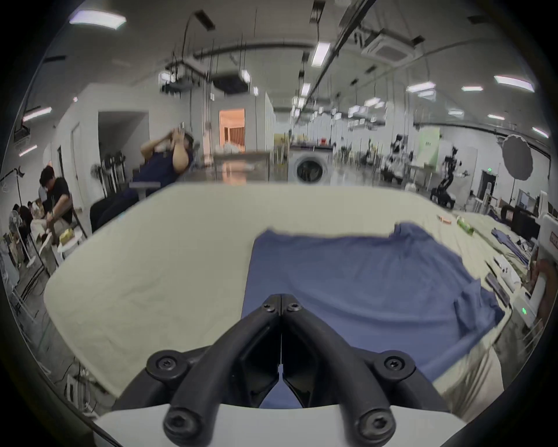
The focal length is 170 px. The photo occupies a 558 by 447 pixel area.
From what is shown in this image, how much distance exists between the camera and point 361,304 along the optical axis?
10.75 inches

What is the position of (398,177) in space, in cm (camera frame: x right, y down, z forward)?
(355.5, -137.7, 396.4)

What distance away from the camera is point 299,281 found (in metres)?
0.334

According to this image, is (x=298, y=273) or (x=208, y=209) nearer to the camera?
(x=298, y=273)

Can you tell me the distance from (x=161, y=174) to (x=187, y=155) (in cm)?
26.6

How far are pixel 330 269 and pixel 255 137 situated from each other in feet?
22.842

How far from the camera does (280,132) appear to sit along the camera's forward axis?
23.426 feet

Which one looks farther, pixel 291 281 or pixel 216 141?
pixel 216 141

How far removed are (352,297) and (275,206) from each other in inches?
19.57

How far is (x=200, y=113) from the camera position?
16.432ft

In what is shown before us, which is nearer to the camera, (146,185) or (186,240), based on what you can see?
(186,240)

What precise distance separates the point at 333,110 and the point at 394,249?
8.563 m

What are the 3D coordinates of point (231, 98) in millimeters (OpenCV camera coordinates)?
(-1999, -5198, 5367)

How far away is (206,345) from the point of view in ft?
0.651

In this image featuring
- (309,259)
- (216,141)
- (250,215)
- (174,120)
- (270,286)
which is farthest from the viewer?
(216,141)

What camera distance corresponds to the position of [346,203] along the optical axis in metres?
0.761

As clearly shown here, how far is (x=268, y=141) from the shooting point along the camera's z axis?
658.1cm

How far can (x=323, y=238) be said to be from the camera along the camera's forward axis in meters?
0.473

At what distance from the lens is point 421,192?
3.595m

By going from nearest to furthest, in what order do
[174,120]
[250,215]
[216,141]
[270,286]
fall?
[270,286]
[250,215]
[174,120]
[216,141]

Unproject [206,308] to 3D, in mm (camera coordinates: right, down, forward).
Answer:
(-136, 158, 263)

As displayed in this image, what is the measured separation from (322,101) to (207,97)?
5.201 metres

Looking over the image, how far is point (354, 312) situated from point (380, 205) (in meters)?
0.686
